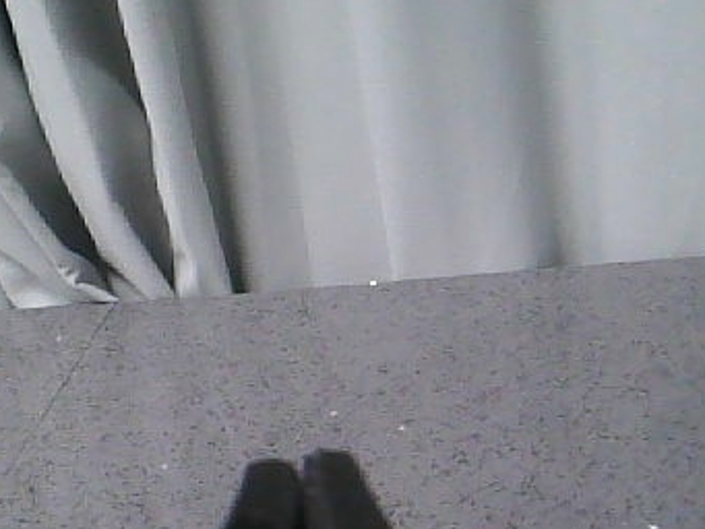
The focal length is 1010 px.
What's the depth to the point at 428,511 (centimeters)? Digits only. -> 47.5
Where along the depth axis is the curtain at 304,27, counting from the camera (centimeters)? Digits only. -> 63.3
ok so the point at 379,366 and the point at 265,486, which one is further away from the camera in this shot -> point at 379,366
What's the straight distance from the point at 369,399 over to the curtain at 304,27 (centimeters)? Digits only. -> 23.8
